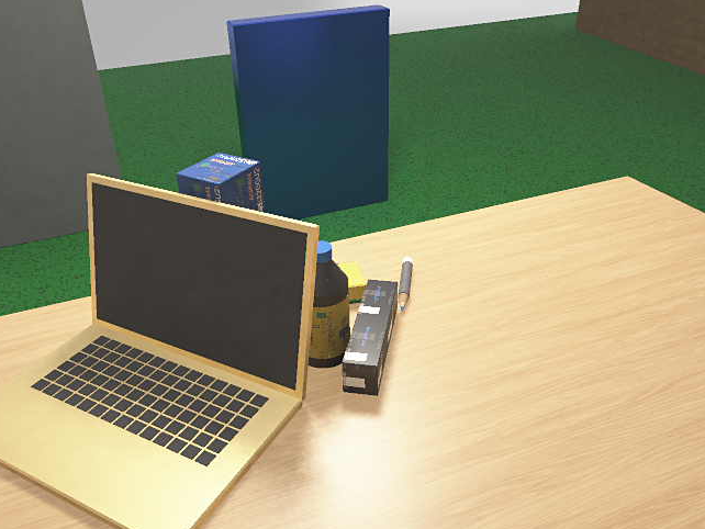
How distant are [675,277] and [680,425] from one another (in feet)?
1.048

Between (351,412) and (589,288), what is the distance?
41.8 centimetres

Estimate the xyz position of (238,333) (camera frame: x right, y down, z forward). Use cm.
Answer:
(-13.2, 7.9, 74.2)

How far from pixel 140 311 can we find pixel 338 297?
0.262 meters

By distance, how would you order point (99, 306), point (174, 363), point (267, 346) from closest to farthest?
point (267, 346), point (174, 363), point (99, 306)

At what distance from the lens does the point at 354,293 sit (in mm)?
898

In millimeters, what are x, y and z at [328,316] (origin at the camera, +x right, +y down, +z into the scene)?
(-28, 61, 750)

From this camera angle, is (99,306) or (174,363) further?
(99,306)

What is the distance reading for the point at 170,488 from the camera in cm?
61.9

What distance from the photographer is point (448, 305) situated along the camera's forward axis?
899mm

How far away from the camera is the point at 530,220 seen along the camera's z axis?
3.662ft

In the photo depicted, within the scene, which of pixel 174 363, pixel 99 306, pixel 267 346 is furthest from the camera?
pixel 99 306

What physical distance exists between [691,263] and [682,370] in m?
0.270

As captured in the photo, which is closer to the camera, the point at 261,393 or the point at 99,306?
the point at 261,393

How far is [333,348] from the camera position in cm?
77.6

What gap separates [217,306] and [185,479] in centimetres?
20.1

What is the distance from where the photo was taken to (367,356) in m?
0.737

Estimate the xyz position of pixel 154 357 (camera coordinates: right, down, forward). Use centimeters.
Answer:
(-24.6, 11.5, 79.4)

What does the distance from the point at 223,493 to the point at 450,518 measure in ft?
0.711

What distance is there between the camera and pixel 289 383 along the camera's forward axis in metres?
0.725

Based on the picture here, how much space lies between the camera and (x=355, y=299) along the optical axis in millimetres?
904

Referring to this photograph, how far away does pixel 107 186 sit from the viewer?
784 mm
